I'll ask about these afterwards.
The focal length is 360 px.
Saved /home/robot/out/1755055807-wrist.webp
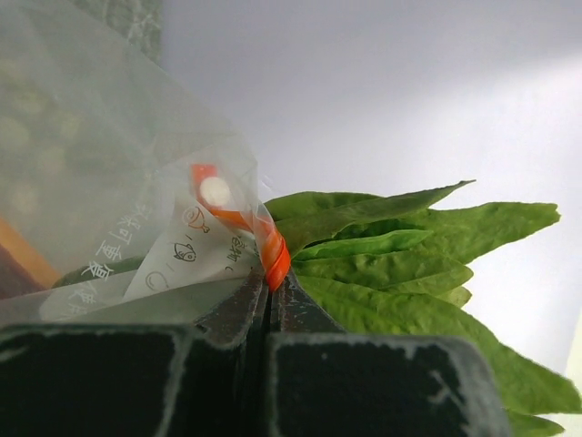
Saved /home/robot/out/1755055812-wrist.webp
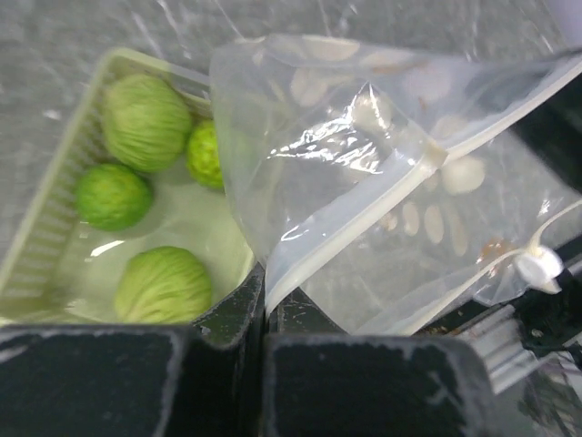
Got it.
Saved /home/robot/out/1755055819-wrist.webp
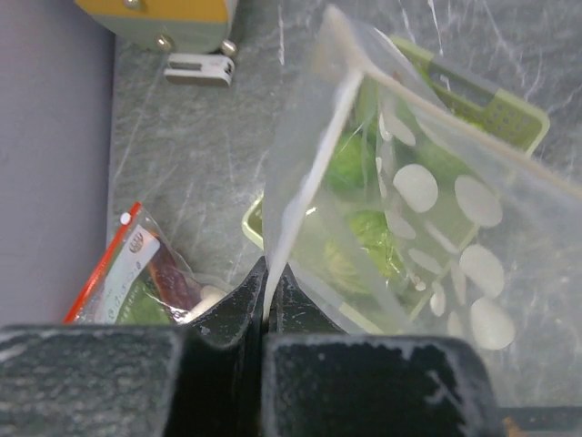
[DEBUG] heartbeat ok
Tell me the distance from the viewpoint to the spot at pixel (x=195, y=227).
It's 505 mm away.
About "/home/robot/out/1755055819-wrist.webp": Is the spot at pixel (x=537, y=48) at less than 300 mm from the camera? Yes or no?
no
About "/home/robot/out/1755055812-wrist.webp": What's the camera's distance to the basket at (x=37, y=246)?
Approximately 343 mm.
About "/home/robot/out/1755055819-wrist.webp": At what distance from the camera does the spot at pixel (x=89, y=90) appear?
Around 563 mm.
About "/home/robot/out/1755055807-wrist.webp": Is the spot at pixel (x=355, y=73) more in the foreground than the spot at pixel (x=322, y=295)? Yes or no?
no
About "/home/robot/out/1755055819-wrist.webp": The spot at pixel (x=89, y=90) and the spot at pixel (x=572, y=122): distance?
Straight line: 691 mm.
